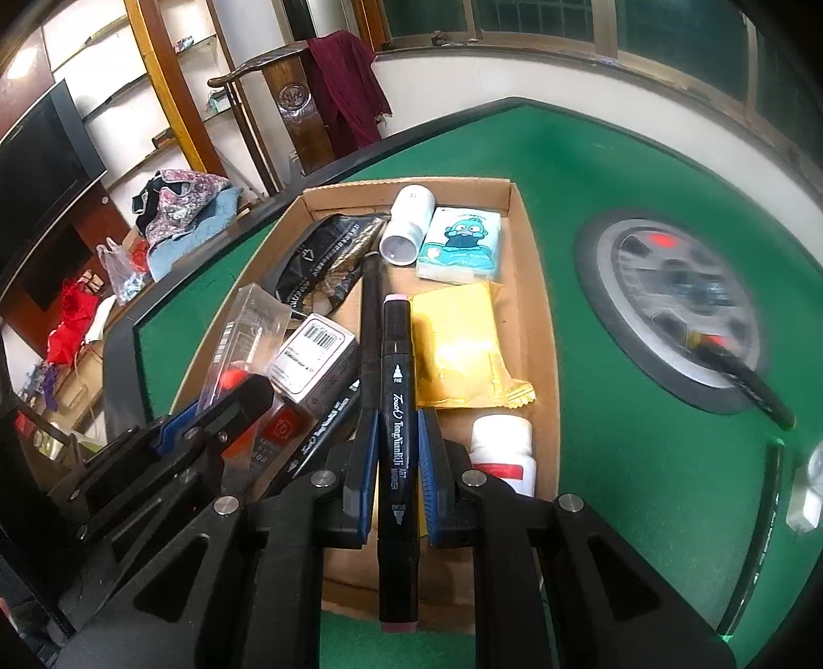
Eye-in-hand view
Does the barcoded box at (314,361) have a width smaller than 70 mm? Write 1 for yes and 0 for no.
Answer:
1
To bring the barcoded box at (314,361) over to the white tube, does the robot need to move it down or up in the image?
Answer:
Up.
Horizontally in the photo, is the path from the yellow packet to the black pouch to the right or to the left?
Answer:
Left.
